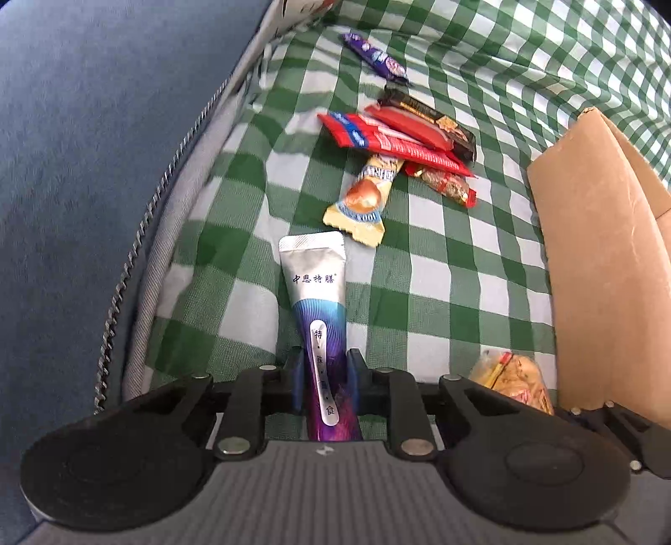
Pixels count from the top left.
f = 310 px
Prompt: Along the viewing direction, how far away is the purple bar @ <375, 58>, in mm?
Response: 297 mm

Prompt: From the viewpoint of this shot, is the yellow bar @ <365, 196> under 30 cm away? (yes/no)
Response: yes

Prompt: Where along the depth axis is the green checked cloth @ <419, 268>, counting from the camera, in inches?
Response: 8 in

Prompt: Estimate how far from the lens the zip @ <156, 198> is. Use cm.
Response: 15 cm

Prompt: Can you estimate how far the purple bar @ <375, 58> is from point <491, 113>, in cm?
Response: 18 cm

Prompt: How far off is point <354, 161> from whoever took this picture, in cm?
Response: 23 cm

